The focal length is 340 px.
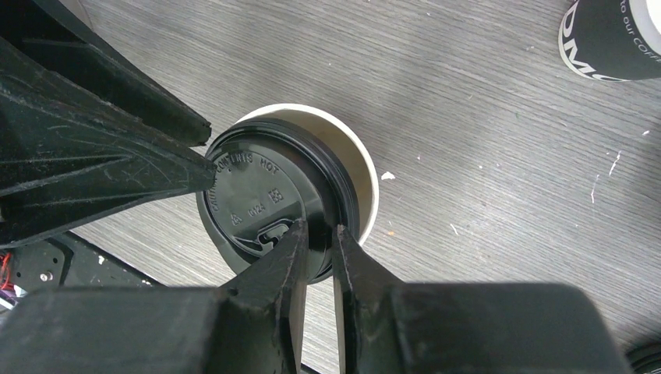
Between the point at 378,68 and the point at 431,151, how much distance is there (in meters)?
0.07

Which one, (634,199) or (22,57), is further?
(634,199)

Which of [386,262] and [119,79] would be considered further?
[386,262]

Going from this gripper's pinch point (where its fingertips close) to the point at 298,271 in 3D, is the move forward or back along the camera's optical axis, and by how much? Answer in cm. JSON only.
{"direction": "back", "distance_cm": 4.8}

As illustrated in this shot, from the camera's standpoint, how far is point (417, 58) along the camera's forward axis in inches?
9.64

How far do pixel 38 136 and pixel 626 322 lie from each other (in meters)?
0.35

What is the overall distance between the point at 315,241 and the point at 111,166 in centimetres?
8.3

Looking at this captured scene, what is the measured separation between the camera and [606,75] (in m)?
0.19

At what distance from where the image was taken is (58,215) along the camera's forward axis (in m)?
0.12

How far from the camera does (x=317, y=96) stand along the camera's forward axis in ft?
0.87

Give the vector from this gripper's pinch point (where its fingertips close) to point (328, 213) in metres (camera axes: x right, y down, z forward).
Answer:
(0.004, -0.008, -0.005)

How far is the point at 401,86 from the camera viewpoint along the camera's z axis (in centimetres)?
25.1

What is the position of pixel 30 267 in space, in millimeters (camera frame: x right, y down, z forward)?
(-318, 82, 357)

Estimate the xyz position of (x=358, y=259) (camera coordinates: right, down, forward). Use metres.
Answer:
(0.010, 0.020, 0.101)

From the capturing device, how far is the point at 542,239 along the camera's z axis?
24.7cm

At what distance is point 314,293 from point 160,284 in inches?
6.24

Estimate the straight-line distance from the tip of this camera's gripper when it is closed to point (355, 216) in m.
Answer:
0.02

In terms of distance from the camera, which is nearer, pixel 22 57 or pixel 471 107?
pixel 22 57

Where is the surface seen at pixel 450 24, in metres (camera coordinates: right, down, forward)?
(0.088, -0.118, 0.236)

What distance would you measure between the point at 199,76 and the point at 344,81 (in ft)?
0.41

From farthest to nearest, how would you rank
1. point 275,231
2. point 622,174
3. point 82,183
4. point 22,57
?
point 622,174 > point 275,231 > point 82,183 > point 22,57

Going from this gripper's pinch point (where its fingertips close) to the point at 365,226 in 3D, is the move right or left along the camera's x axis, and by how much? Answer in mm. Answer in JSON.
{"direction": "right", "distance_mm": 22}

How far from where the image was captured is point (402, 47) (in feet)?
0.81

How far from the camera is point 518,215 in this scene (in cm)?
24.8

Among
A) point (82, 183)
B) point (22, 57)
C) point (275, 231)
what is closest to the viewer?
point (22, 57)

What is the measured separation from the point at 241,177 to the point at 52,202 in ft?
0.23

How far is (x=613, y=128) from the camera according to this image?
225mm
